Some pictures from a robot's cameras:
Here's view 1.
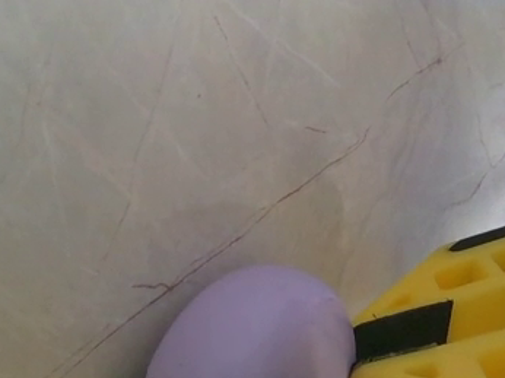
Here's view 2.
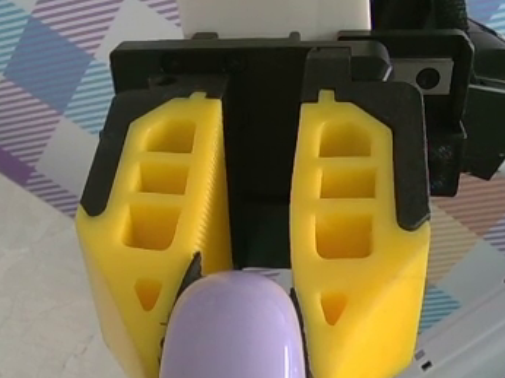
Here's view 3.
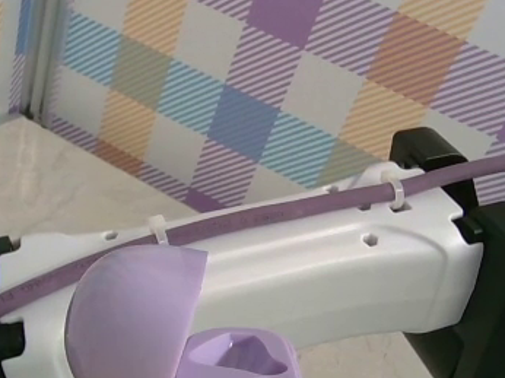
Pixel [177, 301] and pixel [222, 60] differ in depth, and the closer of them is pixel [177, 301].
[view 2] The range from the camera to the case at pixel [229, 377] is seventy millimetres.
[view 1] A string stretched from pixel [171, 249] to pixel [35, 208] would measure twenty-five millimetres.
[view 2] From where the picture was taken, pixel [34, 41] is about six hundred ninety-seven millimetres away.
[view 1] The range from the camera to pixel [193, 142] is ninety-four millimetres.
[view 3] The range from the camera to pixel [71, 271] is one hundred ninety-seven millimetres.
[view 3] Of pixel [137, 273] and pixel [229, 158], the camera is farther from pixel [229, 158].
